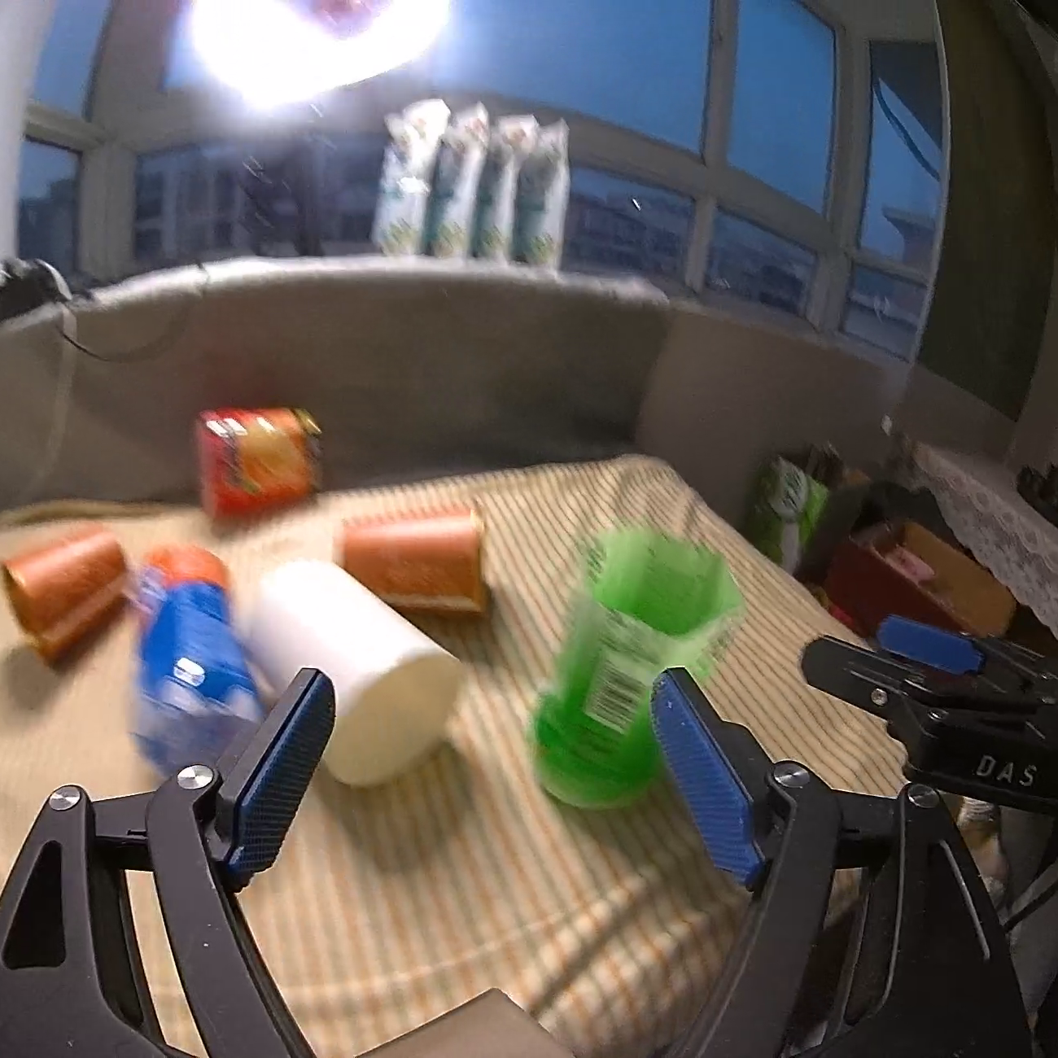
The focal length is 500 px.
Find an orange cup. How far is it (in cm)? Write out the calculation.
Location: (423, 563)
Edge pixels: (409, 515), (415, 611)
Apparent size = √((415 − 409)² + (611 − 515)²) = 96 px
True size ≈ 5.5 cm
Depth = focal length × true size ÷ apparent size = 500 × 5.5 ÷ 96 = 28.6 cm
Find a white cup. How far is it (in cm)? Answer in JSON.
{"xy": [396, 681], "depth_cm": 18.7}
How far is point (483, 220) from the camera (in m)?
0.551
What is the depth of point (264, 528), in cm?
36.8
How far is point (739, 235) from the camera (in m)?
1.244
